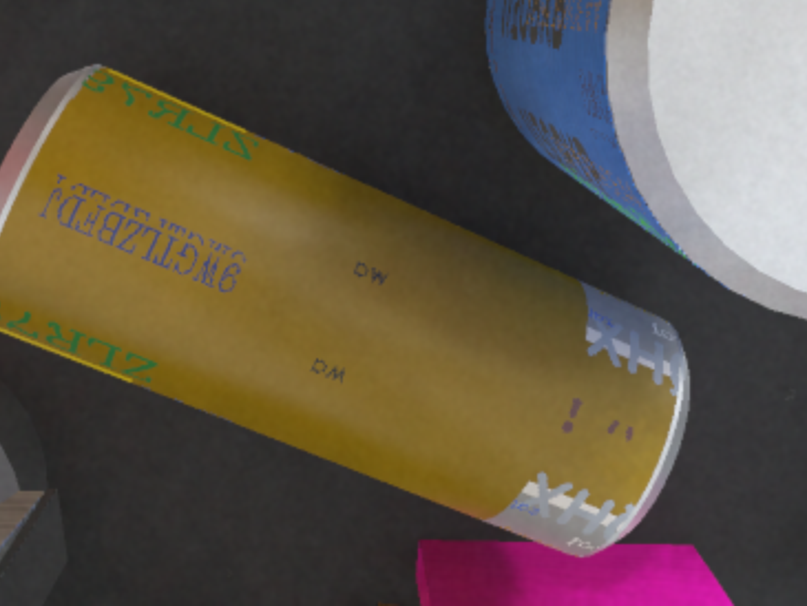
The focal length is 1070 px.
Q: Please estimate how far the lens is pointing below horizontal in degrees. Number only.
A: 73
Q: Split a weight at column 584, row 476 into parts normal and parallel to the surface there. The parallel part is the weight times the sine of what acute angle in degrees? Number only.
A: 6
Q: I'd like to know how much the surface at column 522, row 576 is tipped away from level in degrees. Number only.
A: 90
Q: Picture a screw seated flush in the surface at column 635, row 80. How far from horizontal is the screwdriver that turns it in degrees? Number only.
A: 45
